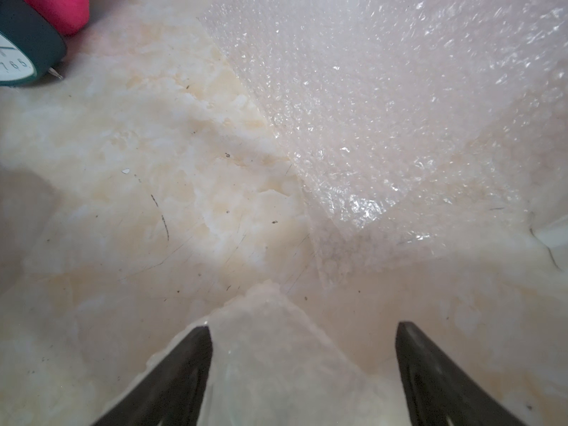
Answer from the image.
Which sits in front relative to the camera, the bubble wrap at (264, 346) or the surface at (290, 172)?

The bubble wrap at (264, 346).

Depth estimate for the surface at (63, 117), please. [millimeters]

283 mm.

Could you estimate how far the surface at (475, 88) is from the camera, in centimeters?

12.8 cm.

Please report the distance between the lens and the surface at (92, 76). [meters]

0.301 m.

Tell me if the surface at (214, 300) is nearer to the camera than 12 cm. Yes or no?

No.

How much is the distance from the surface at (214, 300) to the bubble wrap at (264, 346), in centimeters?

4.7 cm.

